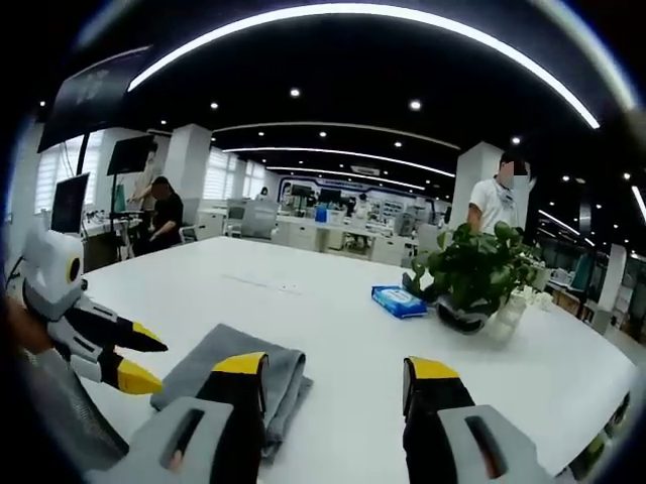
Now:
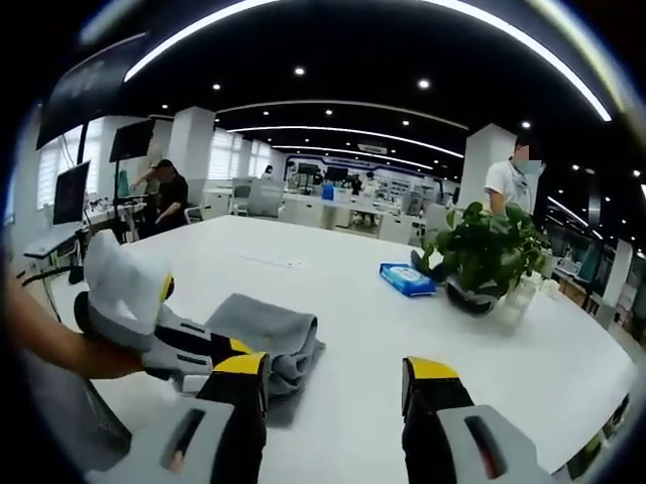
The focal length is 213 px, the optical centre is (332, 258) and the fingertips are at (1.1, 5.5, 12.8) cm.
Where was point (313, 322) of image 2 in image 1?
[300, 358]
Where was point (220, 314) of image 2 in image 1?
[204, 346]
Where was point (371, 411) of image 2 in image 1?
[363, 429]
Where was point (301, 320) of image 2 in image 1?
[288, 356]
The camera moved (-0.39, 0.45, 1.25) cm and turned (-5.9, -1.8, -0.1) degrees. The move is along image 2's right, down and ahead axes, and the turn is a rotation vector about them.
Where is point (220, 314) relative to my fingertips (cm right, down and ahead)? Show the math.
Match in image 1: (204, 346)
Lens distortion: too large to triangulate
Depth ≈ 30.9 cm
Right of the camera ≈ -18.4 cm
Down from the camera ≈ 9.1 cm
From the fingertips = (right, down, depth) - fingertips = (-18.4, 9.1, 30.9) - (1.1, 5.5, 12.8) = (-19.5, 3.6, 18.1) cm
If I closed now, would that point be between the fingertips? no
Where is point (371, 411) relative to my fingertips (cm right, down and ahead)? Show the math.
Match in image 1: (363, 429)
Lens distortion: too large to triangulate
Depth ≈ 21.5 cm
Right of the camera ≈ 5.0 cm
Down from the camera ≈ 19.3 cm
From the fingertips = (right, down, depth) - fingertips = (5.0, 19.3, 21.5) - (1.1, 5.5, 12.8) = (3.9, 13.8, 8.7) cm
If I closed now, would that point be between the fingertips? no
